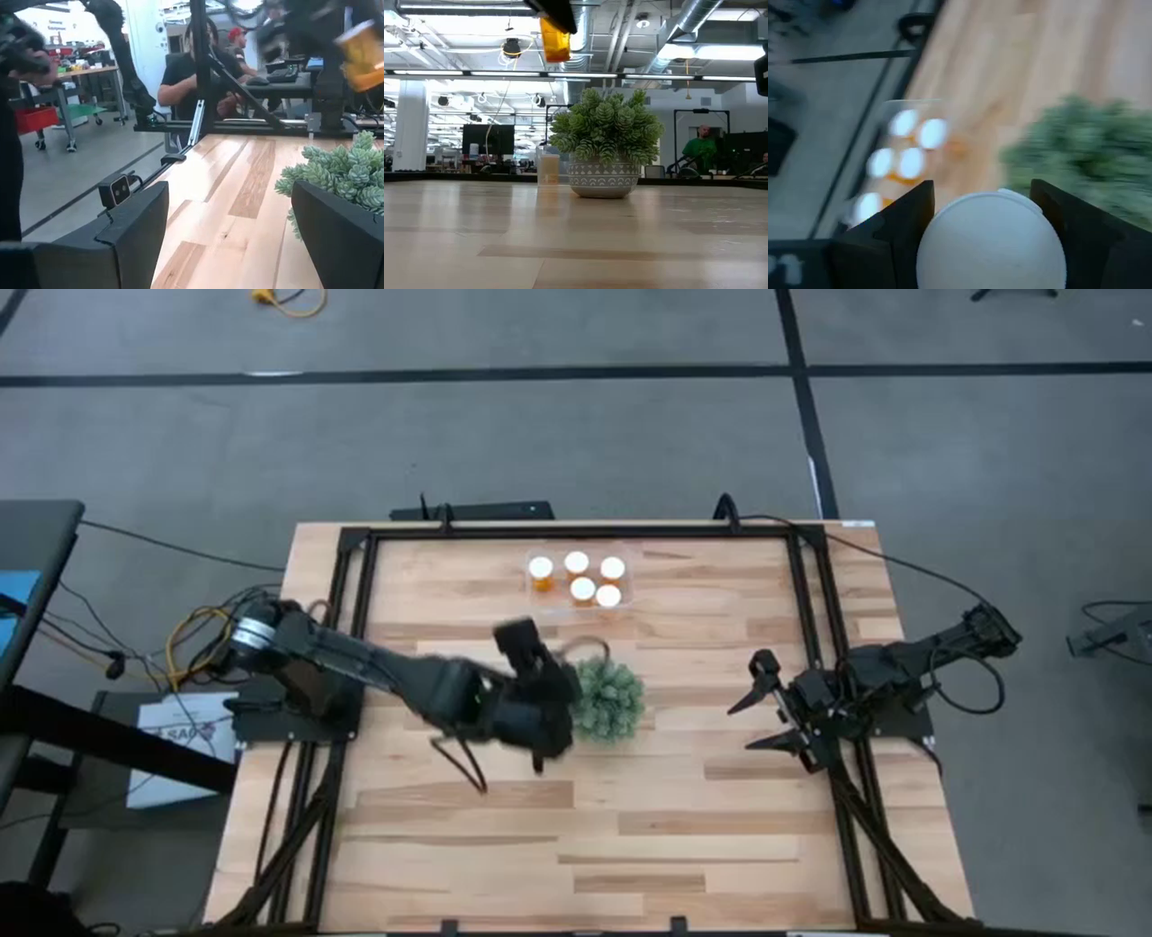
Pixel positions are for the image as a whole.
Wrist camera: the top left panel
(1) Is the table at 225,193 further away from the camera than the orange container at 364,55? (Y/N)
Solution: Y
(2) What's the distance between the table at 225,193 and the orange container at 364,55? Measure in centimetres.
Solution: 30.5 centimetres
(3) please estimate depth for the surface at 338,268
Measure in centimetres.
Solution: 7.3 centimetres
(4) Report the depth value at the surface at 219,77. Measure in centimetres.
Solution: 78.6 centimetres
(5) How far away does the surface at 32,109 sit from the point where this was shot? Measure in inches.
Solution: 129.6 inches
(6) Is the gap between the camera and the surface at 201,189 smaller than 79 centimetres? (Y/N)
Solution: Y
